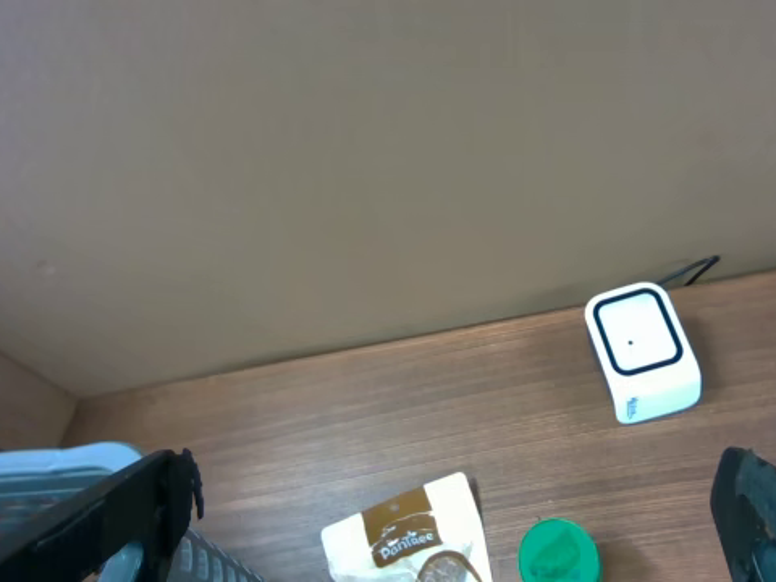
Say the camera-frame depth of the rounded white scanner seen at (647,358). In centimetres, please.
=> 52.7 cm
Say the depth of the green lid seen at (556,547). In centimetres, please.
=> 42.9 cm
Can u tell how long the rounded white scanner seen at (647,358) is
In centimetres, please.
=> 13.7 cm
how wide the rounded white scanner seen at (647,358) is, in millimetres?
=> 88 mm
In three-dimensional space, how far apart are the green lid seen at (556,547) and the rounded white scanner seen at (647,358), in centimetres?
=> 20.6 cm
